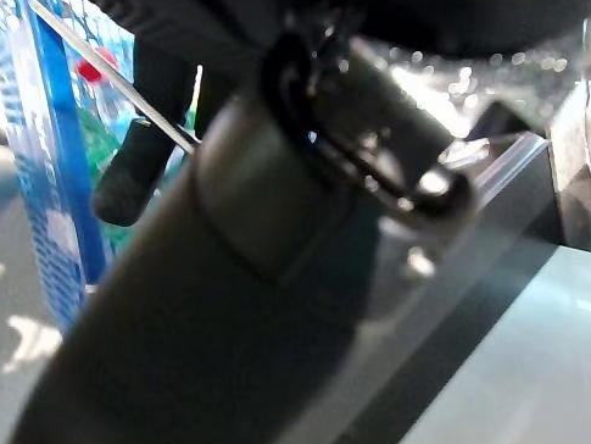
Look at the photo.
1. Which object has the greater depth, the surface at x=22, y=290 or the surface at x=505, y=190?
I'd go with the surface at x=505, y=190.
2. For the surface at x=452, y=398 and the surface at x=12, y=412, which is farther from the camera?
I think the surface at x=452, y=398.
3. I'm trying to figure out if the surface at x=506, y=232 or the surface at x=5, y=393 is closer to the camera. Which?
The surface at x=5, y=393 is the nearer one.
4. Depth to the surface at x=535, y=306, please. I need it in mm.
Its depth is about 823 millimeters.
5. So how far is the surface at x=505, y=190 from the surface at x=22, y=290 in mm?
Approximately 844 millimeters.
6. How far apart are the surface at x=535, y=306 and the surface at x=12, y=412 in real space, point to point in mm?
Around 973 millimeters, point to point.
